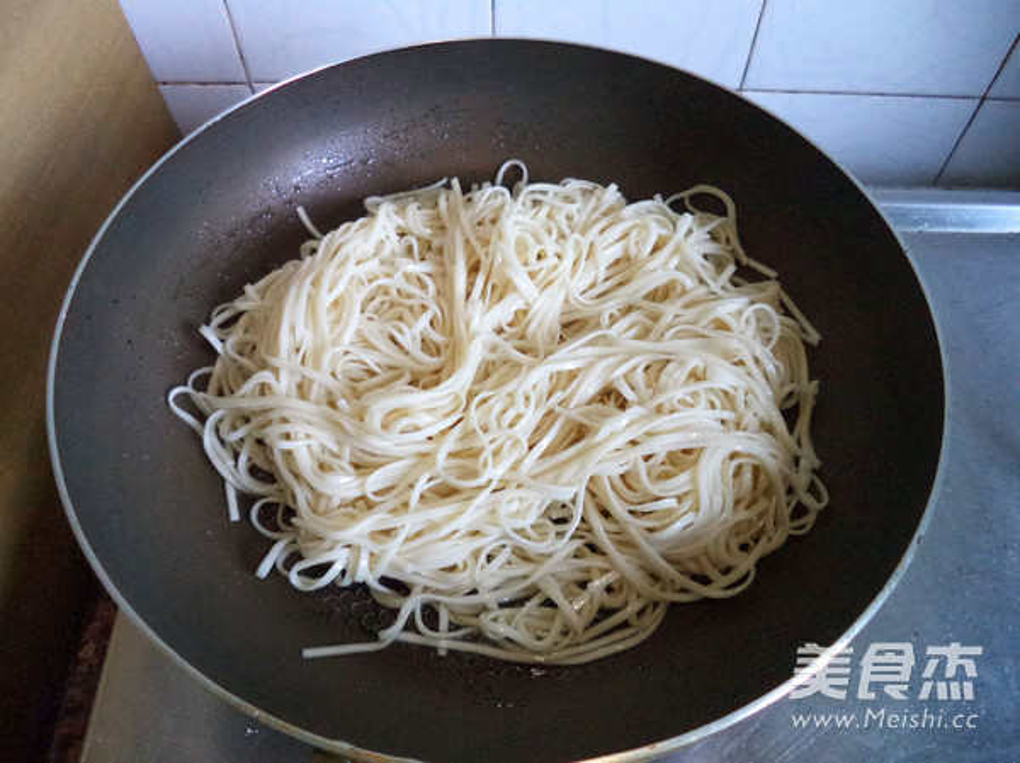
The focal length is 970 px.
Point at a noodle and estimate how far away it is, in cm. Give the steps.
Location: (517, 417)
Edge pixels: (170, 401), (808, 422)
Apparent size = √((808 - 170)² + (422 - 401)²) = 638 px
True size ≈ 21.5 cm
Distance from the camera = focal length · true size / apparent size = 970 · 21.5 / 638 = 32.7 cm
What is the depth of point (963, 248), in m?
0.406
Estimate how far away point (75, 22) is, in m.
0.356
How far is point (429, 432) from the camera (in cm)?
32.1
